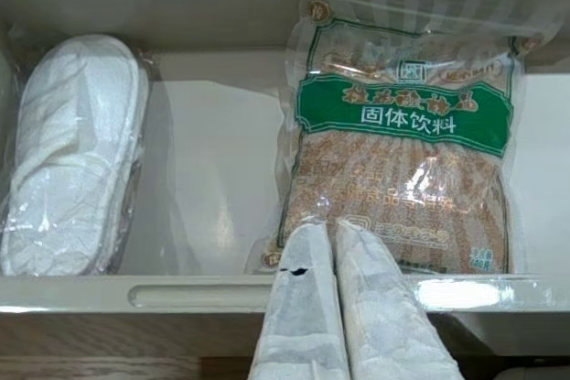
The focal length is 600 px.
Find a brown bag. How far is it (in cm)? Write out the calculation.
Pixel: (401, 146)
Edges: (284, 108), (512, 136)
Size in the image = sqrt((512 - 284)^2 + (136 - 108)^2) = 230 px
Real size ≈ 21.1 cm
Depth = focal length * real size / size in the image = 600 * 21.1 / 230 = 55.0 cm
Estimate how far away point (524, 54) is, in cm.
56.5
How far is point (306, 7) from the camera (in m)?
0.514
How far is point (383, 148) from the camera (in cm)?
51.1
